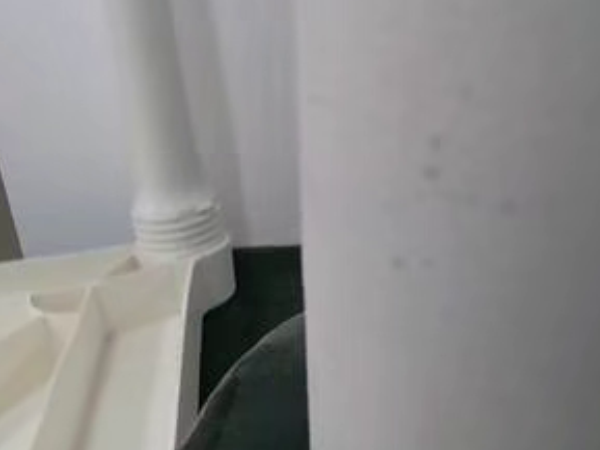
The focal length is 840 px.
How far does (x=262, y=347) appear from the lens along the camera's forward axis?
0.264 ft

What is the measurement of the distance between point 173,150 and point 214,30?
2.88 inches

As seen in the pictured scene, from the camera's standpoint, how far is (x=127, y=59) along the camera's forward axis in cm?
44.4

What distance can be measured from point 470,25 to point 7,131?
516mm

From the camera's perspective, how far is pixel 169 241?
0.451 metres

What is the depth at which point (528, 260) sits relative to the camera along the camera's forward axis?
5.0 cm

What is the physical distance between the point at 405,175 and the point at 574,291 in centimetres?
1.3

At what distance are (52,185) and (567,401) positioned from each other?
1.651 feet

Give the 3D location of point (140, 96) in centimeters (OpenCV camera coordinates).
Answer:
(-7.9, -6.5, 44.7)

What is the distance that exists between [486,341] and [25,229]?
516 millimetres

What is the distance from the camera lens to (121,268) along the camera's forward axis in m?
0.482

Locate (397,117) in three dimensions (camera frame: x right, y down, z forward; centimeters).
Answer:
(0.6, -0.7, 5.1)

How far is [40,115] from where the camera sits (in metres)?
0.521

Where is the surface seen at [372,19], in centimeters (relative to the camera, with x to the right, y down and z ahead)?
(0.4, -1.2, 5.1)

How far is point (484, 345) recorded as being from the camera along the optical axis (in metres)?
0.053

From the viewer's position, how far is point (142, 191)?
1.489 feet

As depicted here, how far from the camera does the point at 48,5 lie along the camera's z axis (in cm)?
50.5
